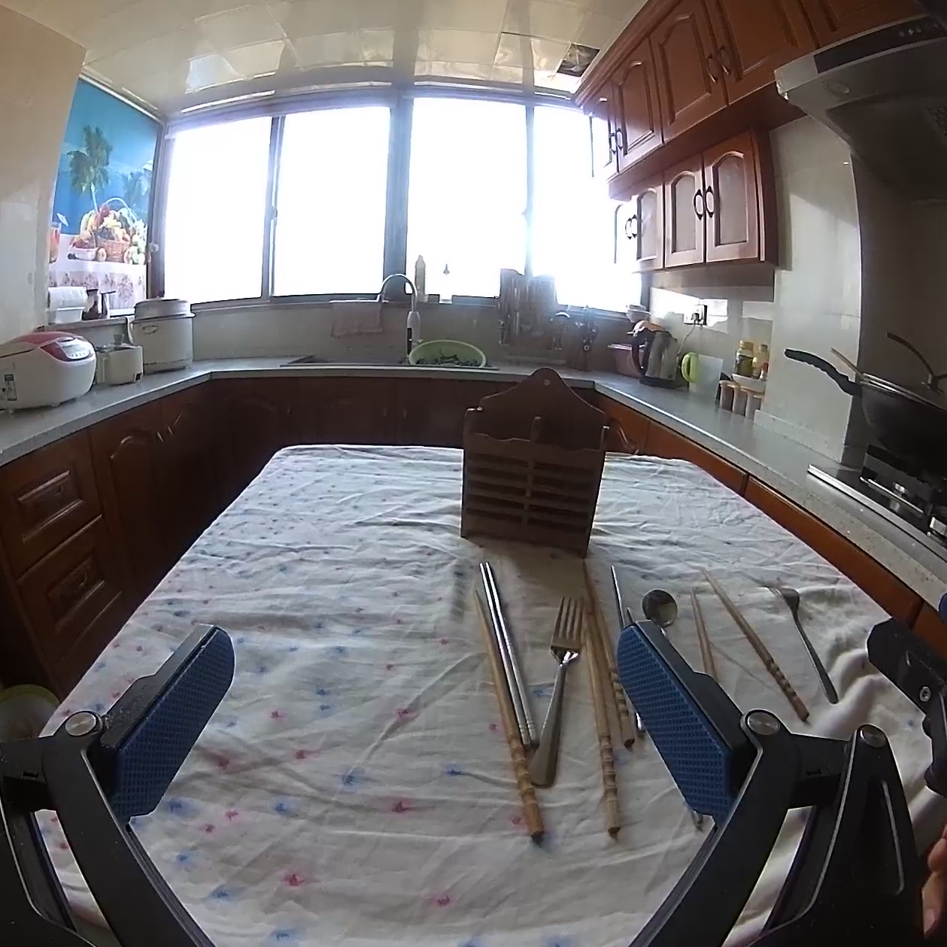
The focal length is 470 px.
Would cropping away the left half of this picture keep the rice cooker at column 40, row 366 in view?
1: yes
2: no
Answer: 2
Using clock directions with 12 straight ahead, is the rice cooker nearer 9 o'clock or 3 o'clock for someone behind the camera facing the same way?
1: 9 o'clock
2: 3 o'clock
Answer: 1
